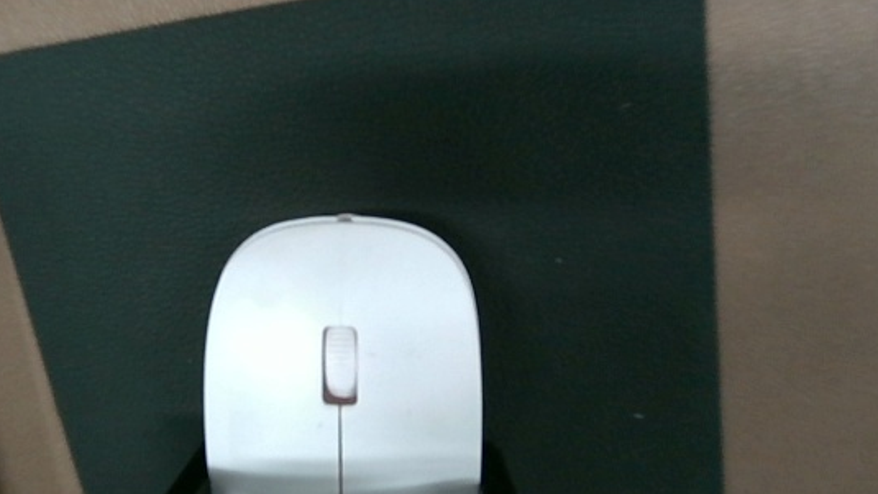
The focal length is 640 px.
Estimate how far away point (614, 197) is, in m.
0.142
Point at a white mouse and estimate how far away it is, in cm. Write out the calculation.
Pixel: (345, 370)
Edges: (205, 428), (481, 428)
Span in the image = 481 - 205 = 276 px
Physical span ≈ 5.9 cm
Depth = focal length * physical span / span in the image = 640 * 5.9 / 276 = 13.7 cm
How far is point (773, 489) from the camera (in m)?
0.159
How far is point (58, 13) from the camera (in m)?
0.136
